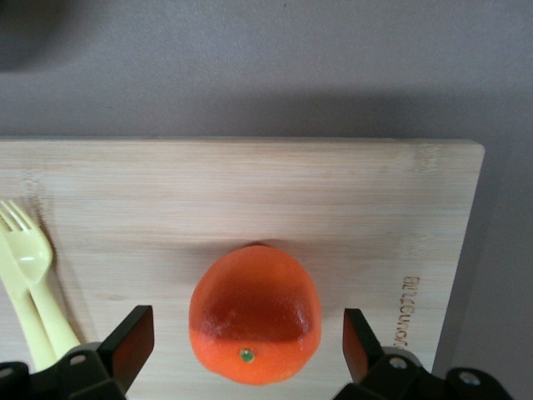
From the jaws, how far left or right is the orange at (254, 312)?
Right 3 mm
